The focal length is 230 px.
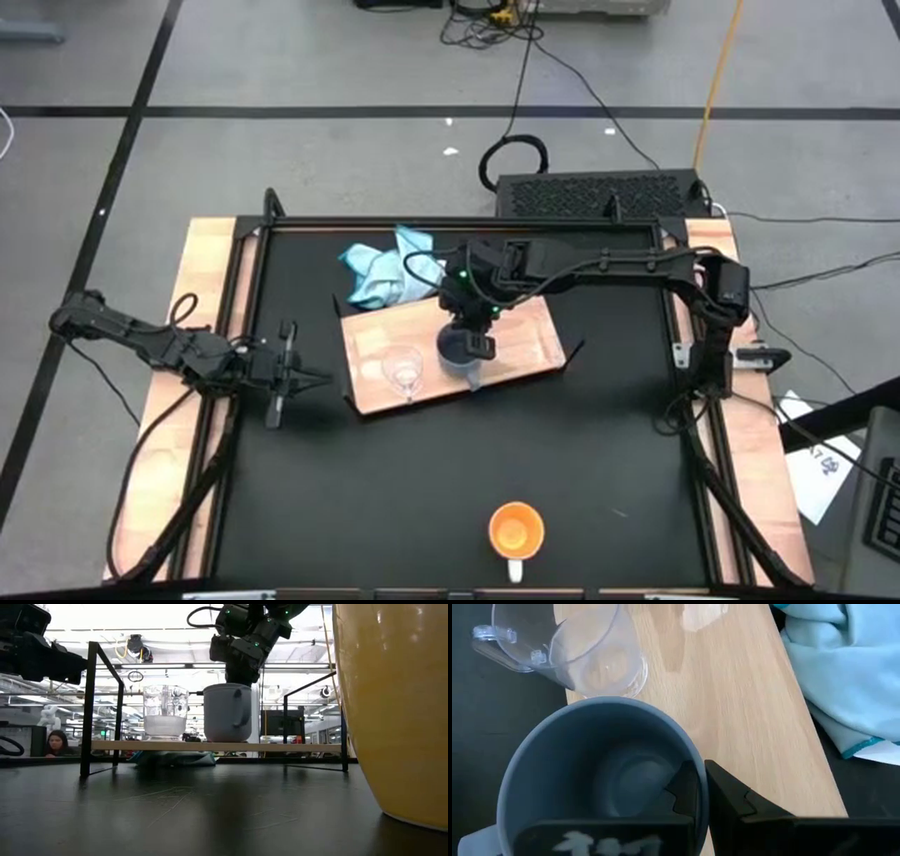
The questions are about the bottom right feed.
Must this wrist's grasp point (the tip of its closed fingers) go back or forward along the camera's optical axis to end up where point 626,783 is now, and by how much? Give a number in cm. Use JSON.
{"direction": "forward", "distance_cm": 3.8}

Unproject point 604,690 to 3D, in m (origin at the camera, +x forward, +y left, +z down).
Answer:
(0.195, 0.062, -0.035)

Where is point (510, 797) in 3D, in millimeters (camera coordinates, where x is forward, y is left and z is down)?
(91, 66, 26)

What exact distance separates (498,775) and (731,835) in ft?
0.86

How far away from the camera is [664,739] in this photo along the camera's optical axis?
12.7 cm

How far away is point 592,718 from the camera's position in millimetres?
108

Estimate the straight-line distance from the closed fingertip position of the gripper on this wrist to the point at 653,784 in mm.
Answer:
47

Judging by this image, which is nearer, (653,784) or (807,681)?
(653,784)

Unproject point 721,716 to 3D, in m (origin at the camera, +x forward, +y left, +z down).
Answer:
(0.184, -0.037, -0.012)

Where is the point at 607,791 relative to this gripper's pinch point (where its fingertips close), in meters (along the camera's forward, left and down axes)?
(0.035, 0.054, 0.019)

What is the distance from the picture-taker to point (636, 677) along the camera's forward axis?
195 mm

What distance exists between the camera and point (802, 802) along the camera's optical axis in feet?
0.56

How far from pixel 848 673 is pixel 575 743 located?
8.29 inches

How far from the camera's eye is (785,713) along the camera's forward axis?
0.18 m

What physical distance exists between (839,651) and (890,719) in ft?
0.24

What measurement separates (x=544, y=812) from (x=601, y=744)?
1.72 inches

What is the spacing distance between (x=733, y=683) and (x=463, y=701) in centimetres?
29.3

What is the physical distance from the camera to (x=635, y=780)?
148mm

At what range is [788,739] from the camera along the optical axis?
0.579 ft

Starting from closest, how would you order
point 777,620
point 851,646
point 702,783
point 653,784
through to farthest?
point 702,783 < point 653,784 < point 851,646 < point 777,620

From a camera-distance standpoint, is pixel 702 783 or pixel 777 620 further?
pixel 777 620

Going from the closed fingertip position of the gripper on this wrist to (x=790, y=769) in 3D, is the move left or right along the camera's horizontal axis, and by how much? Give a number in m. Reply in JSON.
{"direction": "right", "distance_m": 0.077}

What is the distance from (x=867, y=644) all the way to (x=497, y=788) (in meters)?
0.37

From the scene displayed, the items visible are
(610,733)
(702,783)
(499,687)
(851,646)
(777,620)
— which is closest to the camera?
(702,783)

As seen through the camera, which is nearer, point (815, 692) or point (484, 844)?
point (484, 844)

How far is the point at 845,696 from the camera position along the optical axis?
188 millimetres

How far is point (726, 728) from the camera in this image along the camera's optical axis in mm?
182
